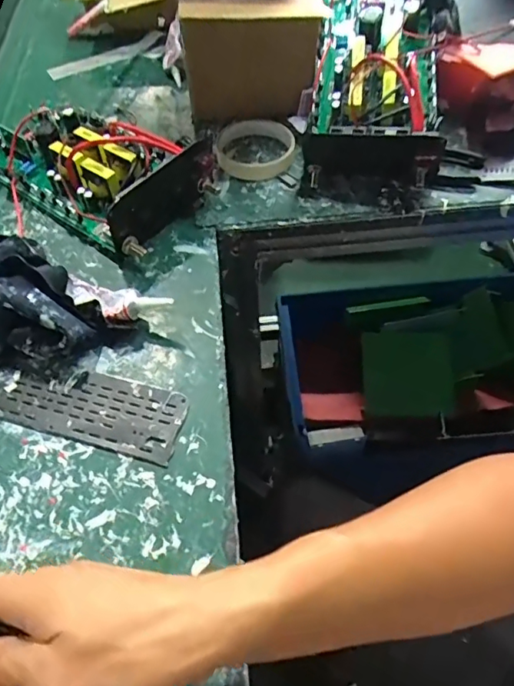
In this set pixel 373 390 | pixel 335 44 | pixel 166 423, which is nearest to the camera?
pixel 166 423

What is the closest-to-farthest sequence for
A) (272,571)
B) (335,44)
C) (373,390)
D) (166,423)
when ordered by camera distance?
(272,571), (166,423), (335,44), (373,390)

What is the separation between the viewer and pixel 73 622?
0.223 meters

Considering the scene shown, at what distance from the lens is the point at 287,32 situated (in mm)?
457

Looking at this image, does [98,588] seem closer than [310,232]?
Yes

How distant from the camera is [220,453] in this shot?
0.384 m

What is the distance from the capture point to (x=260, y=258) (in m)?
0.551

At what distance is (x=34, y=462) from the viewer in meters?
0.376

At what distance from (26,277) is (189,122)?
0.315m

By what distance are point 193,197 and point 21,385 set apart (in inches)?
9.53

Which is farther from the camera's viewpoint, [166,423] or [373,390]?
[373,390]

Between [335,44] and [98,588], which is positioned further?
[335,44]

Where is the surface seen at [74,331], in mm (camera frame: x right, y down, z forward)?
(-142, -9, 398)

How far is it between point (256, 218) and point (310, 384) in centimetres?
59.8

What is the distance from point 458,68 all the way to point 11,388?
54.1 centimetres

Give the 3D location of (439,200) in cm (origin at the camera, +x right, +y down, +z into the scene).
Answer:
(18.3, -14.3, 51.7)

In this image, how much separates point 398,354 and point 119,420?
739mm

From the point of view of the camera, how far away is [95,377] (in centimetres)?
41.2

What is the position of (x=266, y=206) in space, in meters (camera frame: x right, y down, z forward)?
(0.009, -0.137, 0.515)

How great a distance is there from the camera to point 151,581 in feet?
0.803

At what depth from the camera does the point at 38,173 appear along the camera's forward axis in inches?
21.72

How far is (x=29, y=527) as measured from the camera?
0.353 metres

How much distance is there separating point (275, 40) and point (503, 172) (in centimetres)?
26.6
